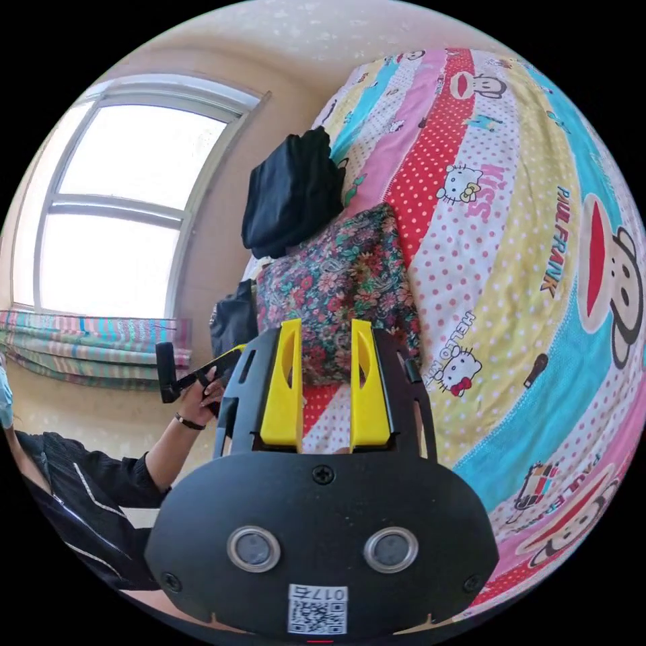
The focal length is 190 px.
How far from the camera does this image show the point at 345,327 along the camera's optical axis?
25.0cm

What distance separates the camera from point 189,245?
2.634ft

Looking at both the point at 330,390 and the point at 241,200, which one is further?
the point at 241,200

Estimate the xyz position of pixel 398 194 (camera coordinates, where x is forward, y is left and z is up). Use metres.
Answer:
(0.245, -0.121, 0.218)

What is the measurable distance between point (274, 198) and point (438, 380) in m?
0.465

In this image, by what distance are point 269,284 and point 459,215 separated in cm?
34.0

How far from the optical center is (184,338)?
102.0 centimetres

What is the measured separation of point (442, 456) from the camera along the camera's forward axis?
0.574 ft

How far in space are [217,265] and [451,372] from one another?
115.1 centimetres

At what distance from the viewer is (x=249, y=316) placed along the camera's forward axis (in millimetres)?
399

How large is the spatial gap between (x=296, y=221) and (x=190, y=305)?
98.3cm

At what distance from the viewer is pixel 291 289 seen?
0.310 meters

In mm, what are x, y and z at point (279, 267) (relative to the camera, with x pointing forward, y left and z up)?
(348, 86, 119)

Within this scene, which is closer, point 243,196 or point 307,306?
point 307,306

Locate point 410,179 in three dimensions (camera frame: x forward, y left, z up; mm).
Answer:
(227, -141, 241)

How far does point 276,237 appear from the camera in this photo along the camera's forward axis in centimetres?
39.9

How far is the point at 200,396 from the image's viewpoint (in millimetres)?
286

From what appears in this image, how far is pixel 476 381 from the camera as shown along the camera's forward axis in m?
0.165

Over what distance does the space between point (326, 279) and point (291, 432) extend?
0.785 ft

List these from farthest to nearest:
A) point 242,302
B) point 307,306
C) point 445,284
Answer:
point 242,302 > point 307,306 > point 445,284

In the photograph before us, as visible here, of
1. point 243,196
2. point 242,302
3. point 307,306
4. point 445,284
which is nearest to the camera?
point 445,284

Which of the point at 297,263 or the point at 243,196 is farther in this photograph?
the point at 243,196
